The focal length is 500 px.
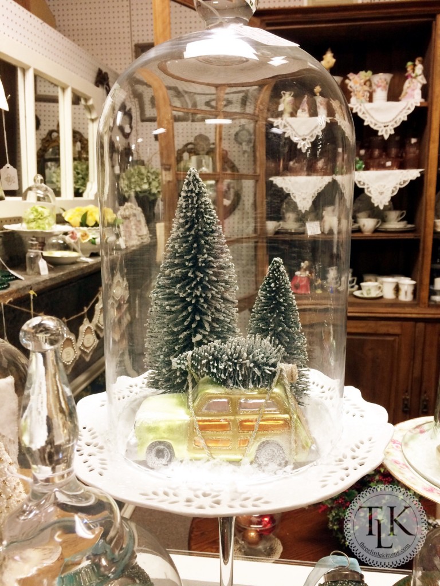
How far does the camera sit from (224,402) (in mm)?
573

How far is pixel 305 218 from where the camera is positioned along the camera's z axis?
2.44 ft

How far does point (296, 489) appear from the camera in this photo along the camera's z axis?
50 centimetres

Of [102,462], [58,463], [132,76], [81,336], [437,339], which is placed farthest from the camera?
[437,339]

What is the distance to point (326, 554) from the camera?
1155 mm

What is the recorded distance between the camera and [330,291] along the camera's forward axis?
0.76 metres

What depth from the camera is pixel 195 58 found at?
65 centimetres

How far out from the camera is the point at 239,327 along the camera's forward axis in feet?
2.23

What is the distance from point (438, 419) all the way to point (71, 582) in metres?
0.46

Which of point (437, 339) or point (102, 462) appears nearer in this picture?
point (102, 462)

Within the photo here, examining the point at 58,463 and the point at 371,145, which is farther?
the point at 371,145

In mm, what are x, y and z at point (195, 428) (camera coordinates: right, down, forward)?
(-28, 156, 571)

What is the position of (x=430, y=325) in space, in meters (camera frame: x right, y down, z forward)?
(0.90, 0.14, 2.12)

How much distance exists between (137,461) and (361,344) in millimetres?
1739

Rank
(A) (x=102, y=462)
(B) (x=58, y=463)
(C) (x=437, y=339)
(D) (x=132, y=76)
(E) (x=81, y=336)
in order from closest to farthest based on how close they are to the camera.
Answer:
1. (B) (x=58, y=463)
2. (A) (x=102, y=462)
3. (D) (x=132, y=76)
4. (E) (x=81, y=336)
5. (C) (x=437, y=339)

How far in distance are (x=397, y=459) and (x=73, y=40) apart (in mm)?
2937

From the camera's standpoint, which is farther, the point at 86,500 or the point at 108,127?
the point at 108,127

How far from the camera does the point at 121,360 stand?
2.49 feet

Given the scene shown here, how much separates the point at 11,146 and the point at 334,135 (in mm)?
1426

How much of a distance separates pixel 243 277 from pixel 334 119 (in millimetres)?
266

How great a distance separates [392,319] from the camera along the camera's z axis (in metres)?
2.13

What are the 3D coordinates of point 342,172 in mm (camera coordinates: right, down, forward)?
(186, -183, 753)

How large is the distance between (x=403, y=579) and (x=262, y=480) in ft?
0.58
